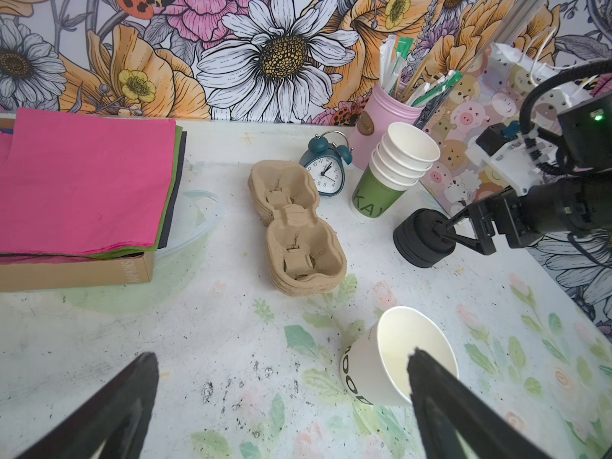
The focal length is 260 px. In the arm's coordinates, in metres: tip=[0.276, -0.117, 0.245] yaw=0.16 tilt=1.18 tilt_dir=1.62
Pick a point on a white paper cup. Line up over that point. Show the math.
White paper cup: at (374, 362)
Spot straight below the gripper: (223, 425)
Offset right in the picture ≈ 0.127 m
Offset up in the picture ≈ 0.040 m
Picture right, in the arm's axes = (cos(yaw), sin(yaw)) = (cos(0.16), sin(0.16)) = (0.987, 0.159)
Picture up, in the arm's axes = (-sin(yaw), cos(yaw)) = (-0.159, 0.987)
Move = offset right · picture right + offset up · picture up = 0.127 · (0.987, 0.159) + 0.040 · (-0.159, 0.987) = (0.119, 0.060) m
Target = tip + move = (0.276, -0.117) + (0.119, 0.060) = (0.395, -0.057) m
Length of the move = √(0.119² + 0.060²) = 0.133 m
Lined up before moving (within 0.02 m)? 0.133 ≥ 0.02, so no
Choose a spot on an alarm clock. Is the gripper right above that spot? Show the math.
Alarm clock: at (323, 158)
Spot straight below the gripper: (223, 425)
Offset right in the picture ≈ 0.115 m
Offset up in the picture ≈ 0.348 m
Picture right, in the arm's axes = (cos(yaw), sin(yaw)) = (cos(0.16), sin(0.16)) = (0.987, 0.159)
Picture up, in the arm's axes = (-sin(yaw), cos(yaw)) = (-0.159, 0.987)
Move = offset right · picture right + offset up · picture up = 0.115 · (0.987, 0.159) + 0.348 · (-0.159, 0.987) = (0.058, 0.362) m
Target = tip + move = (0.276, -0.117) + (0.058, 0.362) = (0.334, 0.245) m
Length of the move = √(0.058² + 0.362²) = 0.367 m
Lined up (within 0.02 m)? 0.367 ≥ 0.02, so no
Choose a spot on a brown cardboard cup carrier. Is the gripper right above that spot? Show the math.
Brown cardboard cup carrier: at (307, 263)
Spot straight below the gripper: (223, 425)
Offset right in the picture ≈ 0.094 m
Offset up in the picture ≈ 0.179 m
Picture right, in the arm's axes = (cos(yaw), sin(yaw)) = (cos(0.16), sin(0.16)) = (0.987, 0.159)
Picture up, in the arm's axes = (-sin(yaw), cos(yaw)) = (-0.159, 0.987)
Move = offset right · picture right + offset up · picture up = 0.094 · (0.987, 0.159) + 0.179 · (-0.159, 0.987) = (0.064, 0.192) m
Target = tip + move = (0.276, -0.117) + (0.064, 0.192) = (0.340, 0.075) m
Length of the move = √(0.064² + 0.192²) = 0.202 m
Lined up (within 0.02 m)? 0.202 ≥ 0.02, so no
